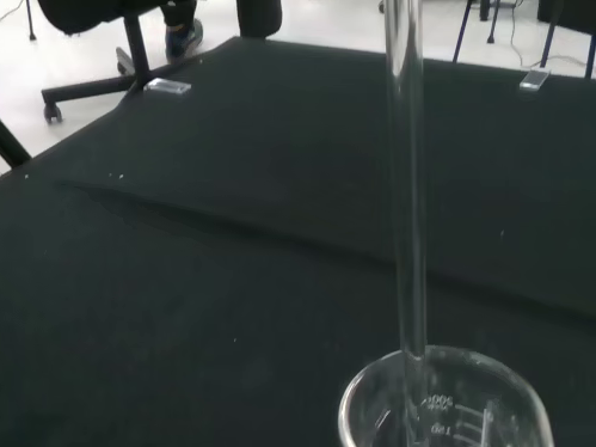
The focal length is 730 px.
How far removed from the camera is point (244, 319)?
1.382 ft

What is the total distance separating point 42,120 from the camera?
2.252 meters

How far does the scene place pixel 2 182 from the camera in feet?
1.888

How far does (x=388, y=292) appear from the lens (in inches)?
17.10

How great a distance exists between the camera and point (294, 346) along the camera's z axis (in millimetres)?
401

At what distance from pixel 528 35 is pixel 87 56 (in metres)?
1.538

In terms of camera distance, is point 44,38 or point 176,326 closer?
point 176,326

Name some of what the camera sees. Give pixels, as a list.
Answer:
- glass rod (407, 188)
- beaker (448, 446)

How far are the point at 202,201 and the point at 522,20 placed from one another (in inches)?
91.40

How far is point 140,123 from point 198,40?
1957mm

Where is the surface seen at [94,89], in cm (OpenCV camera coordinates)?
(-64.7, -42.9, 234.2)

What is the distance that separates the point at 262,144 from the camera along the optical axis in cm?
60.2

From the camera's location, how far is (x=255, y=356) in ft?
1.298

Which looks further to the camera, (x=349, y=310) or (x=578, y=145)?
(x=578, y=145)

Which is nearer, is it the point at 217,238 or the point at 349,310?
the point at 349,310

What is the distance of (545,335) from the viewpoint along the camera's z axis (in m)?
0.395

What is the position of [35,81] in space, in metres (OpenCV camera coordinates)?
(-0.892, -0.481, 2.502)

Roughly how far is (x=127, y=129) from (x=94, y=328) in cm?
26.0
